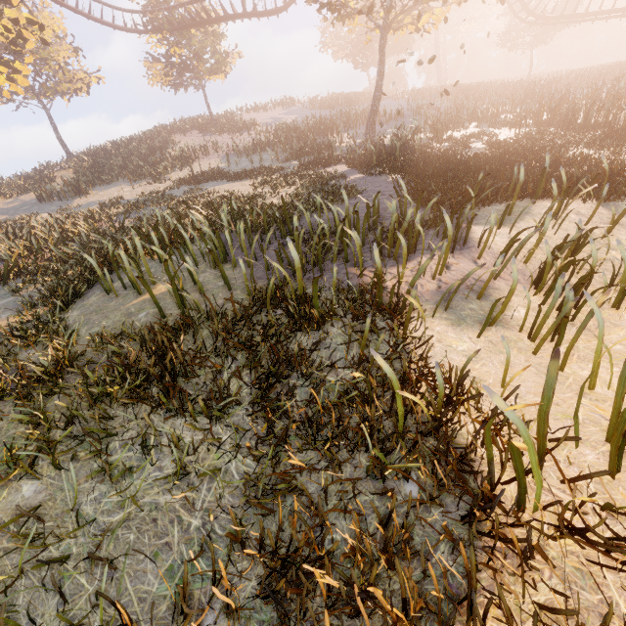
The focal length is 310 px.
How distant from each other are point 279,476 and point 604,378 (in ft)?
12.4

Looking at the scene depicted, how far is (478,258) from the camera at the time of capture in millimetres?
6137

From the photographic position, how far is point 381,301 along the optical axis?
15.0ft

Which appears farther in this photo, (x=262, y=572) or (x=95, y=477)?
(x=95, y=477)

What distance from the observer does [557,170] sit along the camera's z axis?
943 cm

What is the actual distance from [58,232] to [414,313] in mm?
13243

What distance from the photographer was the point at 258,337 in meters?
4.39

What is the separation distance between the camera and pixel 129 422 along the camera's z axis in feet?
10.9

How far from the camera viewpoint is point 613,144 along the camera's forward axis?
1188 centimetres

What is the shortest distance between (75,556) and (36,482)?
0.84m

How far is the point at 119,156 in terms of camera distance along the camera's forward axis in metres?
29.1

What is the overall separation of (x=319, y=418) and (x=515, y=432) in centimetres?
186

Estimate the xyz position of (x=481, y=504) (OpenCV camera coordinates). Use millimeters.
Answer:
(1271, 1440, 2357)

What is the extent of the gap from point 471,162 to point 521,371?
38.5 ft

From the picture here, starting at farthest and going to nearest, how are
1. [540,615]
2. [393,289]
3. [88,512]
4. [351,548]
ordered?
[393,289] > [88,512] > [351,548] > [540,615]

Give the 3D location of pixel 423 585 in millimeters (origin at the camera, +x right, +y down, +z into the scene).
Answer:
(618, 1530, 1758)

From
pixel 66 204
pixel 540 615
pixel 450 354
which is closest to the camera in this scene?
pixel 540 615

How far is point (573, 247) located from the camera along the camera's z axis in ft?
18.4

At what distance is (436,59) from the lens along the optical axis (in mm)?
48219

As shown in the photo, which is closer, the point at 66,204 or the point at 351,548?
the point at 351,548

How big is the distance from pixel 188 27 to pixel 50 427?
37.0 meters

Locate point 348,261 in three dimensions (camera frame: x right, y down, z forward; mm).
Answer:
(697, -1003, 6113)
